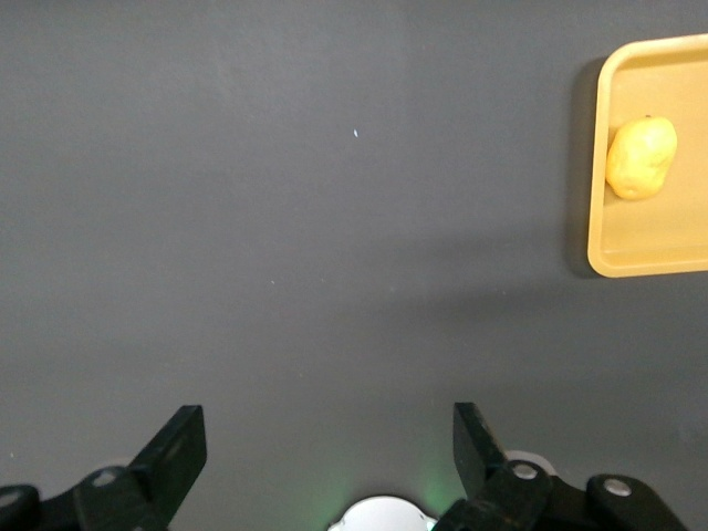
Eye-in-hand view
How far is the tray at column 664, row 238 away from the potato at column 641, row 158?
13.1 cm.
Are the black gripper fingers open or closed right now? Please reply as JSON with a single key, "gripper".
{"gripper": "open"}
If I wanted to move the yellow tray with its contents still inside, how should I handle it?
Hold it firmly by the rim and keep it level so that nothing rolls out.
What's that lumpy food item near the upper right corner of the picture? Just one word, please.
Potato
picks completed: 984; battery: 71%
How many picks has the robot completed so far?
The robot has completed 984 picks so far.
